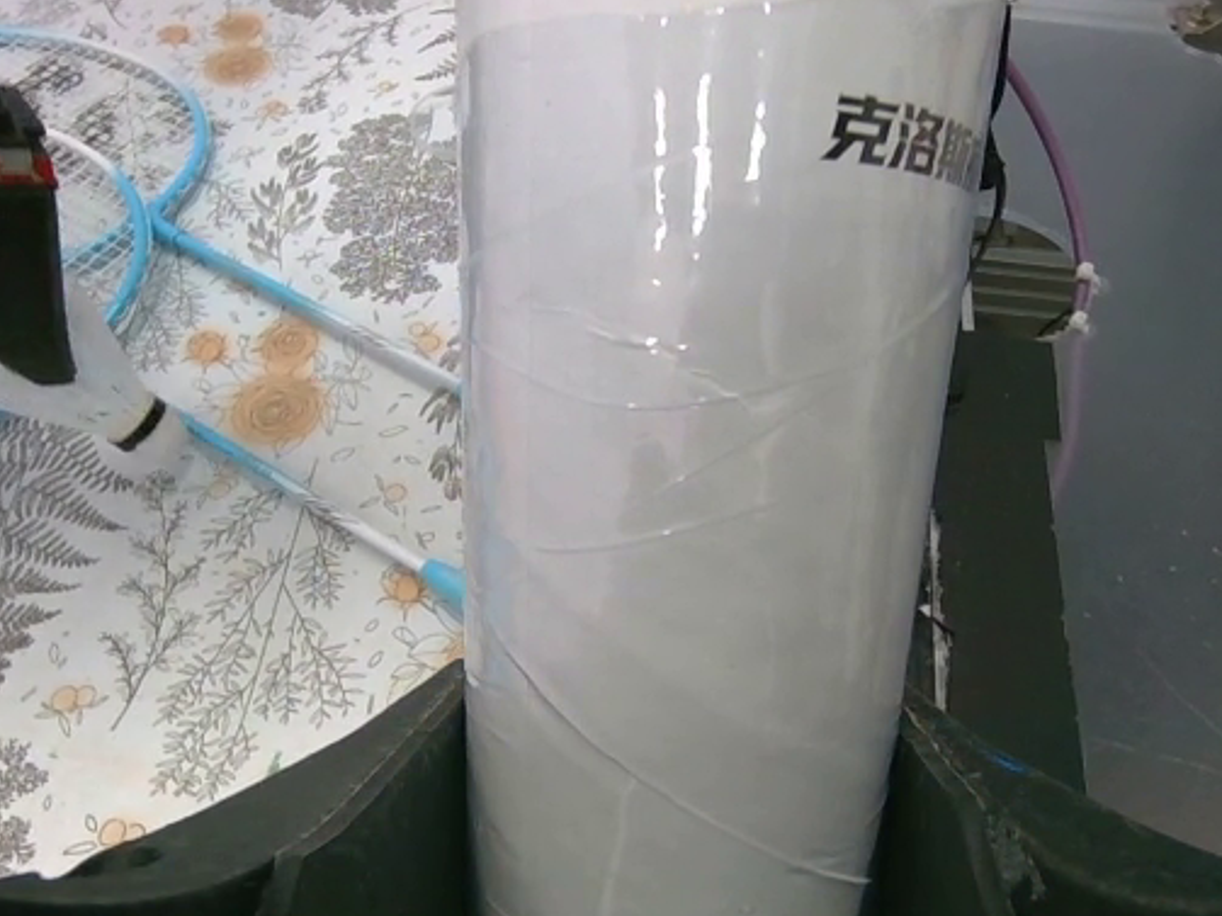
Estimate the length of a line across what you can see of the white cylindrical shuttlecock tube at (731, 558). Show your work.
Actual span ≈ 4.9 cm
Endpoints: (470, 558), (919, 558)
Apparent span = 919 − 470 = 449 px
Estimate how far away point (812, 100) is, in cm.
8.1
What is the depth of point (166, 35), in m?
0.586
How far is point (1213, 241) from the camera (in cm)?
52.7
